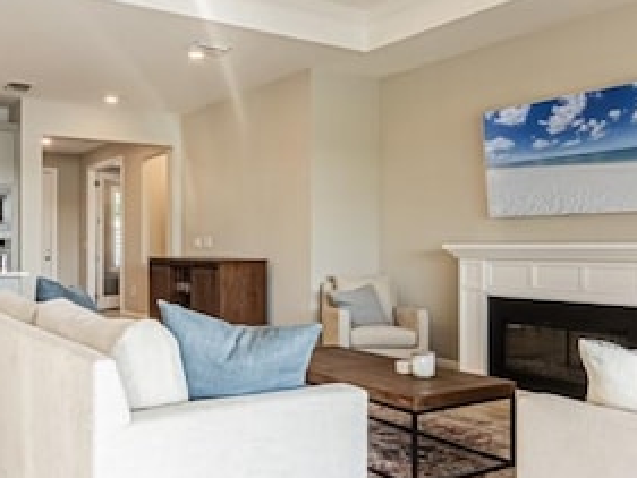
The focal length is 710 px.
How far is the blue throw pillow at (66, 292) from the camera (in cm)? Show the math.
Edges: (35, 292), (95, 302)
Physical size: about 32.7 cm
Apparent size = sqrt((95 - 35)^2 + (302 - 292)^2) = 61 px
Depth = focal length * physical size / apparent size = 710 * 32.7 / 61 = 380.6 cm
